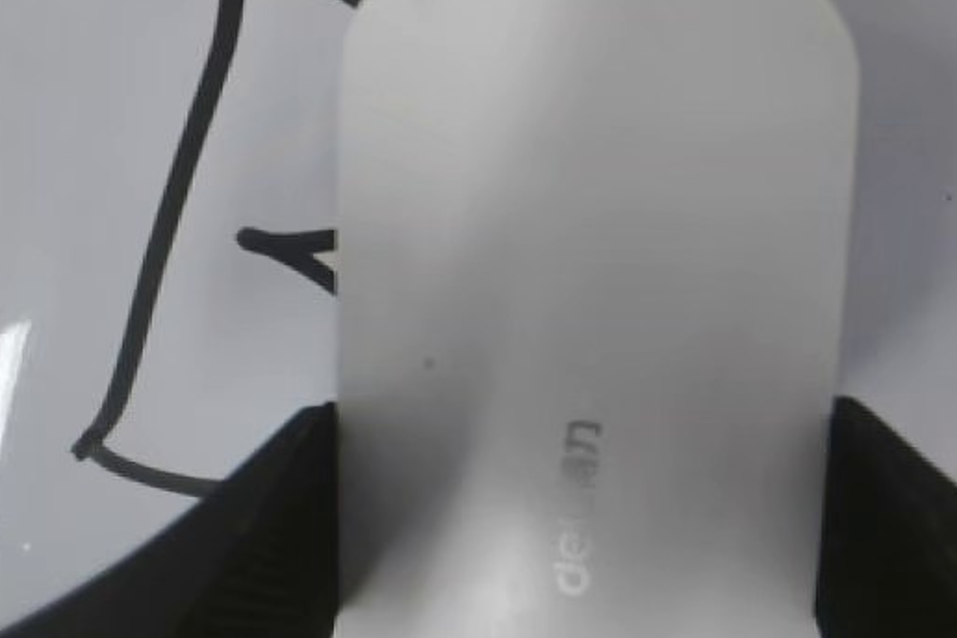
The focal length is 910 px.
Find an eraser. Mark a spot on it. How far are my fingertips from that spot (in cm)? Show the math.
Where the fingertips would meet: pixel (575, 461), depth ≈ 12.1 cm
Eraser: pixel (599, 306), depth ≈ 10.5 cm
Forward = object depth − fingertip depth = 10.5 − 12.1 = -1.6 cm
Right of the fingertips ≈ 0.3 cm
Down from the fingertips ≈ -2.1 cm
Distance = √(forward² + right² + down²) = √((-1.6)² + 0.3² + (-2.1)²) = 2.7 cm
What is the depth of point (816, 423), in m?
0.11
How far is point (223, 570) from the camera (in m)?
0.08
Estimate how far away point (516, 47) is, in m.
0.10
